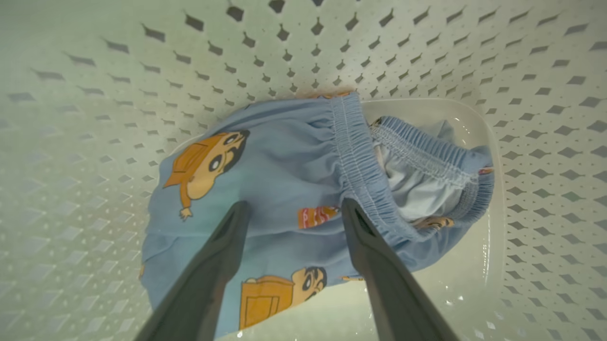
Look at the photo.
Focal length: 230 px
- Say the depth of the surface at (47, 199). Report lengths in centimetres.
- 10.1 cm
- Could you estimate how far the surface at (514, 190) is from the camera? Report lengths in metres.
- 0.135 m
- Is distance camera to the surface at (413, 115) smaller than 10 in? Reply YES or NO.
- YES
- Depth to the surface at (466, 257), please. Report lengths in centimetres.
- 16.9 cm
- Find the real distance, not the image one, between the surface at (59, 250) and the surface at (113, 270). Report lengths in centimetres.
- 3.3 cm
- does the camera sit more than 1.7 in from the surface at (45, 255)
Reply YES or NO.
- YES
